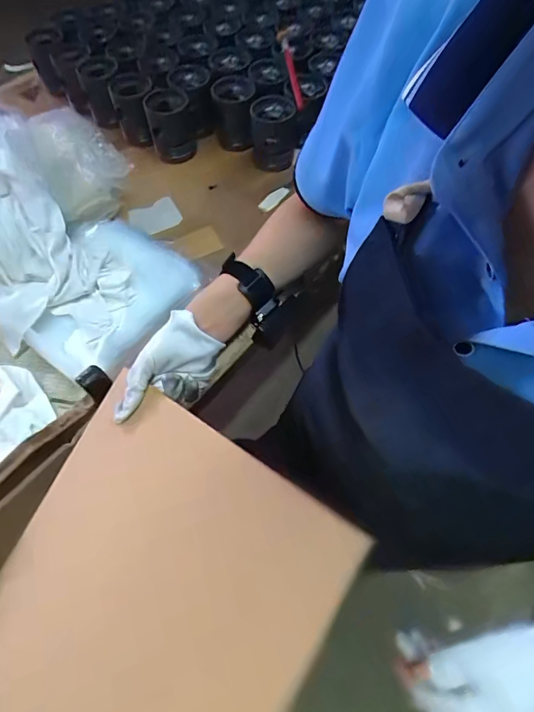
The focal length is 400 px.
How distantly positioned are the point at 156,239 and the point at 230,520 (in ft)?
1.82

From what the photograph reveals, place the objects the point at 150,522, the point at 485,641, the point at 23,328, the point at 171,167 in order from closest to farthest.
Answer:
the point at 485,641
the point at 150,522
the point at 23,328
the point at 171,167

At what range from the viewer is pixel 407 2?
0.711ft

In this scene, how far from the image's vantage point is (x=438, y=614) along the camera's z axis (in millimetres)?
1283

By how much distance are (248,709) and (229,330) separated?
48.3 cm

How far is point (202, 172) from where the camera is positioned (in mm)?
939

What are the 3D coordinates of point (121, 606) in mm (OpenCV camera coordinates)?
(-192, 330, 523)

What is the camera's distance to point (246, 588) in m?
0.57

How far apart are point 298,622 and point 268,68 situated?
1.09 m

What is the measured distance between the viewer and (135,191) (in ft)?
2.83

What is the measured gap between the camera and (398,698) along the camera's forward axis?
1.08 meters

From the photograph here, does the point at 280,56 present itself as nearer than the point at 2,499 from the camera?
No

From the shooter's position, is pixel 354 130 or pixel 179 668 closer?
pixel 354 130

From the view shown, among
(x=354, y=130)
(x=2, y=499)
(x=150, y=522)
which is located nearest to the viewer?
(x=354, y=130)

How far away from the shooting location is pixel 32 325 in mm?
653

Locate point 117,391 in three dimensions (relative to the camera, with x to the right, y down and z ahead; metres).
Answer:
(-0.178, 0.043, 0.473)

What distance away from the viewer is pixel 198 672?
518mm

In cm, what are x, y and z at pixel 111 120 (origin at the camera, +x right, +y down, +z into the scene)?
(-41.5, -62.8, 105.7)

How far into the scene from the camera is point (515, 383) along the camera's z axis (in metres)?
0.21

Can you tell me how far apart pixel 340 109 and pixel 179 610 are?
61.6cm

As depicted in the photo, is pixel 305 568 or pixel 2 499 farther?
pixel 305 568

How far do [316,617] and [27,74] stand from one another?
1740mm

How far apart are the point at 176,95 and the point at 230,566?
0.99 m
